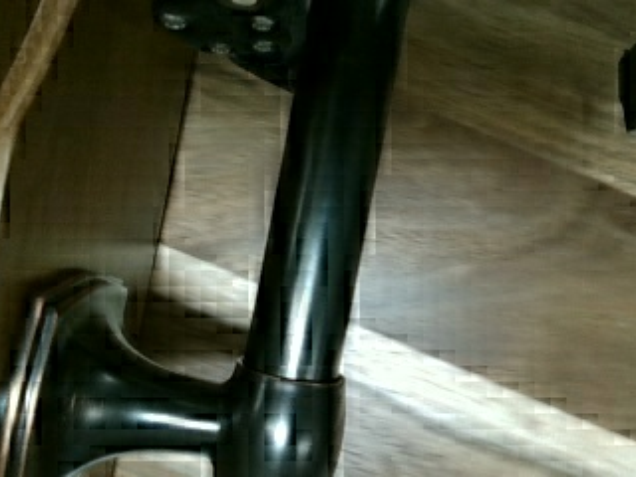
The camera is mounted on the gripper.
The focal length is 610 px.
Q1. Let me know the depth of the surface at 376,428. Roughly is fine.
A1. ~200 mm

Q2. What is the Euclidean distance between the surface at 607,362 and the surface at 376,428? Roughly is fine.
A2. ~78 mm

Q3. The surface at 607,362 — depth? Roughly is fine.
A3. ~197 mm

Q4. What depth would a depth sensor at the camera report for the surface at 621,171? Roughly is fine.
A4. ~197 mm

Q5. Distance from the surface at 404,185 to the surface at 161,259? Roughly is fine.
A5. ~82 mm

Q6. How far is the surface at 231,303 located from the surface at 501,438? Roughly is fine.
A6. ~98 mm

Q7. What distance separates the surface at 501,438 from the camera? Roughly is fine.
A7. ~199 mm

